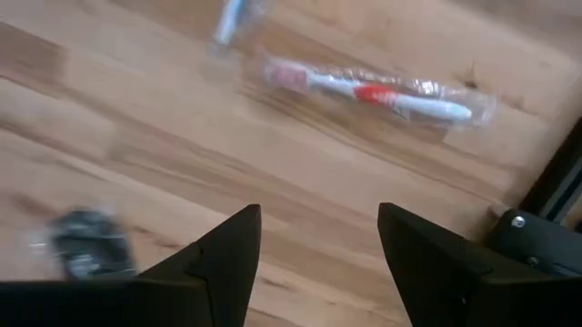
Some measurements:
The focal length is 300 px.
To center the blue-white toothbrush at 231,18 on the tool axis, the gripper moves 2.3 in left and 3.2 in up.
Counting only the direction the gripper points, the blue-white toothbrush at 231,18 is ahead of the jaw tips by 5.8 in.
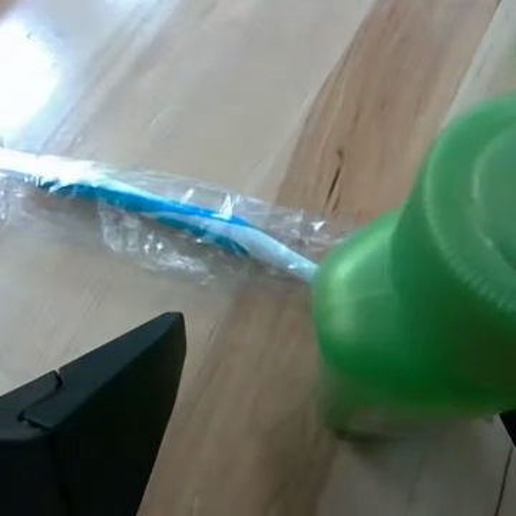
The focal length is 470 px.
To center the wrapped toothbrush at 158,215 on the tool axis, the gripper moves 2.0 in left and 0.8 in up.
Counting only the direction the gripper points, the wrapped toothbrush at 158,215 is ahead of the jaw tips by 1.6 in.
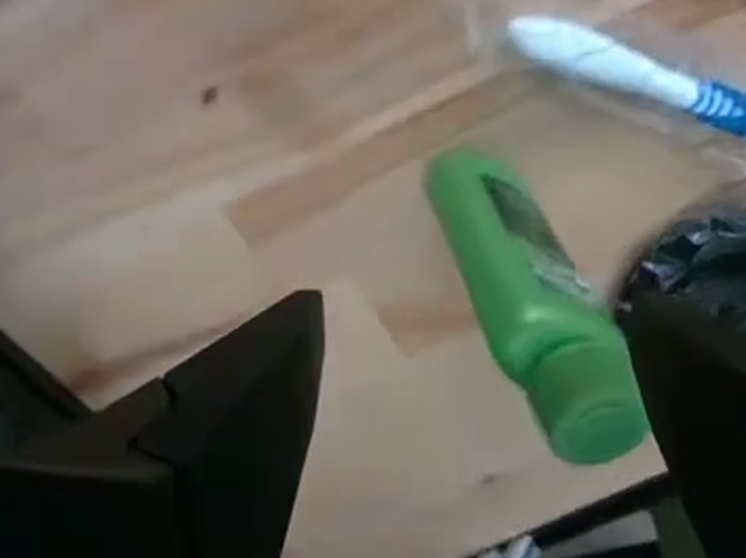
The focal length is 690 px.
To center the wrapped toothbrush at 713,108 on the tool axis, the gripper moves 3.1 in right and 0.5 in up.
Counting only the direction the gripper points, the green bottle at 523,295 is ahead of the jaw tips by 1.5 in.
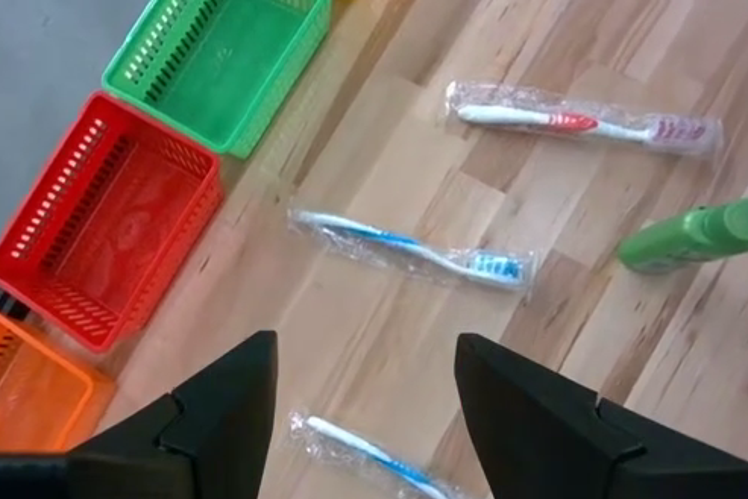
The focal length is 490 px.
To center the green bin at 222,61 on the tool axis, the gripper moves 3.6 in left and 3.3 in up.
Counting only the direction the gripper points, the green bin at 222,61 is ahead of the jaw tips by 13.0 in.
